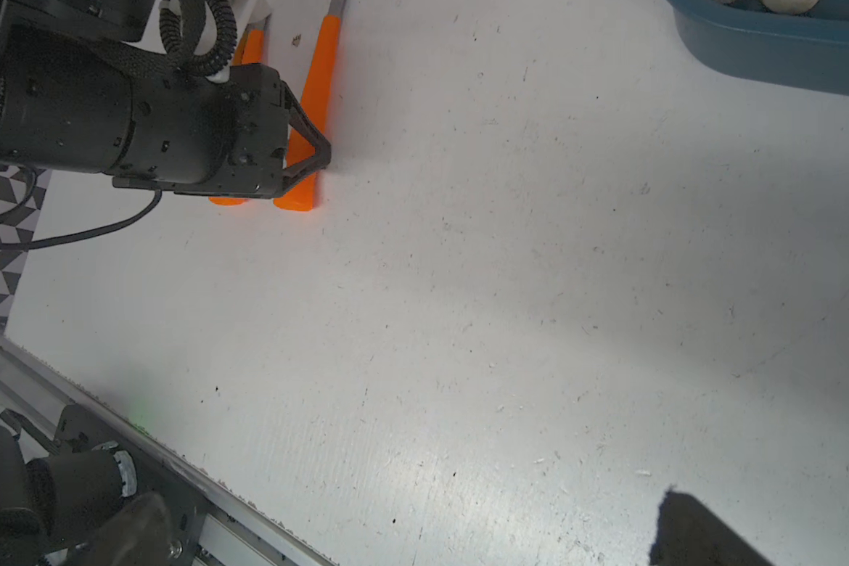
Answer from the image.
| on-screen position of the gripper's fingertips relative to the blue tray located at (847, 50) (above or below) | Below. |
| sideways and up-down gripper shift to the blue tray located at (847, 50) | Right 6.3 inches, up 2.6 inches. |
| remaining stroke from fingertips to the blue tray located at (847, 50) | 4.6 inches. |
